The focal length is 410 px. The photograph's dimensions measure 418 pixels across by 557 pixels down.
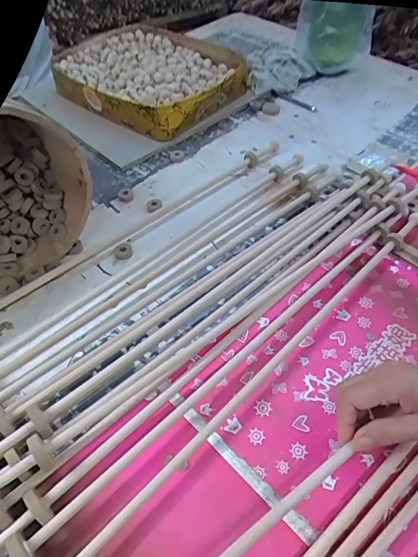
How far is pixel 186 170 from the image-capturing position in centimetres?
72.6

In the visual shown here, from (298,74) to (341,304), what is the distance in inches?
23.58

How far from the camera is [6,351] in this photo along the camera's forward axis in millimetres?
494

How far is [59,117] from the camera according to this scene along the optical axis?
84.0 centimetres

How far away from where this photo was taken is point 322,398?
44.9 cm

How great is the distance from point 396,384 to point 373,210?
1.028ft

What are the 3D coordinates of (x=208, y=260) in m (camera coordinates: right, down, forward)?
(0.000, -0.025, 0.586)

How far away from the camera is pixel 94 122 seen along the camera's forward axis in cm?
82.6

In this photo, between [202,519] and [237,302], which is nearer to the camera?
[202,519]

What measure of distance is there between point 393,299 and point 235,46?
0.86m

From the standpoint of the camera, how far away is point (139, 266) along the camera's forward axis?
22.95 inches

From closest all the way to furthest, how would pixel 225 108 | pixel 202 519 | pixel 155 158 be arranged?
1. pixel 202 519
2. pixel 155 158
3. pixel 225 108

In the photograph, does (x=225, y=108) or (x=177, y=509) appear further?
(x=225, y=108)

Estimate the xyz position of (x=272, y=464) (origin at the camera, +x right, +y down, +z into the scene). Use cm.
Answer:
(6.2, 18.2, 40.5)

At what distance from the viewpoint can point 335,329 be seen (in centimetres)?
50.6

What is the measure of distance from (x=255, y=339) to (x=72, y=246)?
29.7 centimetres

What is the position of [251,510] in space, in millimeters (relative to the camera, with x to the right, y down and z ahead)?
(39, 213, 378)

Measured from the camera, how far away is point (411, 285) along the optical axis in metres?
0.54

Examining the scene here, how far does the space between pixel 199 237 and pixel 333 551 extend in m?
0.41

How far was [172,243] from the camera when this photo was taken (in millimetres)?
614

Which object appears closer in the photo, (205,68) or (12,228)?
(12,228)

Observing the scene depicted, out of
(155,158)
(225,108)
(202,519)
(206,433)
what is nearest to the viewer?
(202,519)

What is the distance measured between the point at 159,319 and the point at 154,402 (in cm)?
11.3
